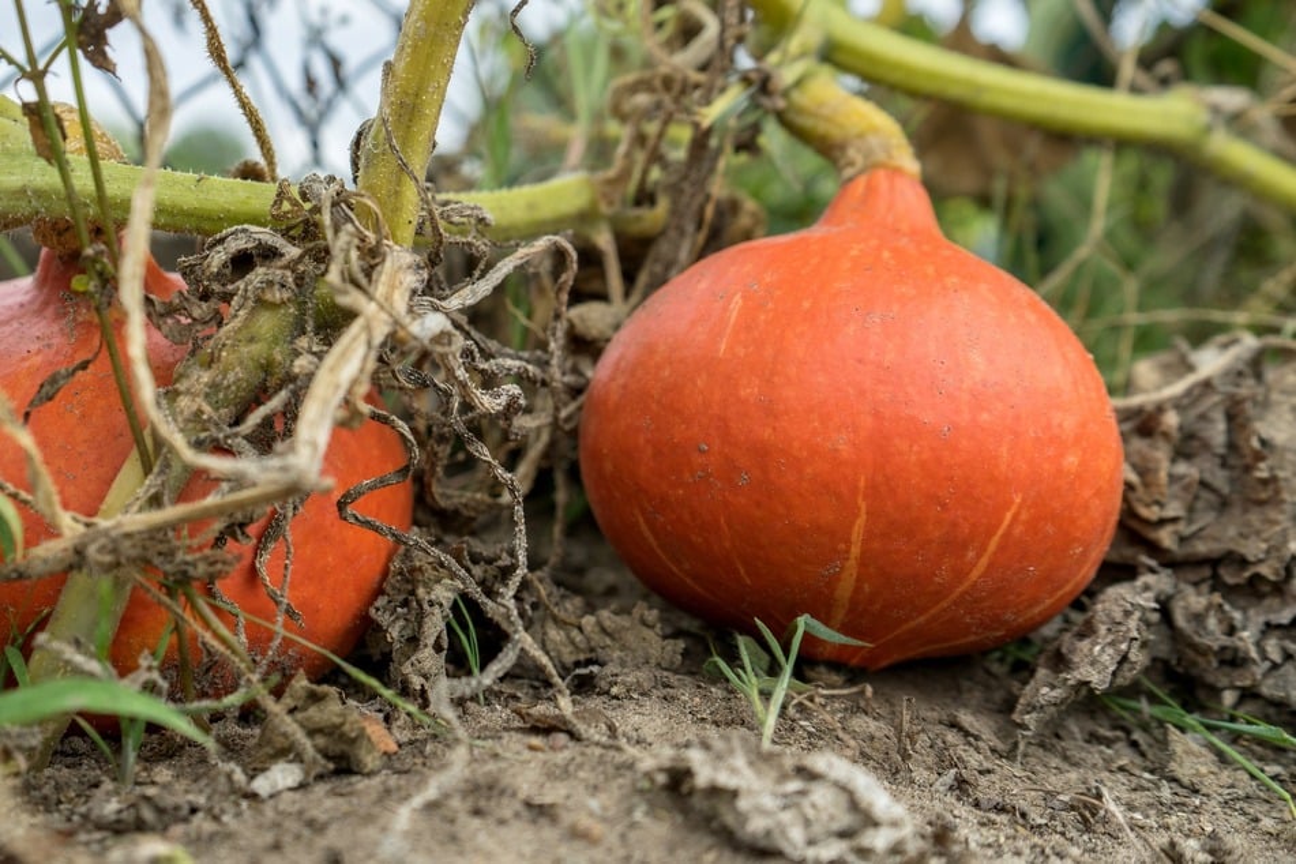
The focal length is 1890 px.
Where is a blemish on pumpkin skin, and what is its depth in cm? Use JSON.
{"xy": [851, 563], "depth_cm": 53.0}
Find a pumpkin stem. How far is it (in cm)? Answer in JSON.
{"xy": [845, 127], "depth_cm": 64.0}
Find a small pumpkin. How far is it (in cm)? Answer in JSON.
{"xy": [853, 439], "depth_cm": 51.9}
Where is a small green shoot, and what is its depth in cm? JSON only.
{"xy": [772, 668], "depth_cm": 56.5}
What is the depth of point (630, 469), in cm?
55.6
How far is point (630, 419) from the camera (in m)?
0.56
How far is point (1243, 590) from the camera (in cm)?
60.8
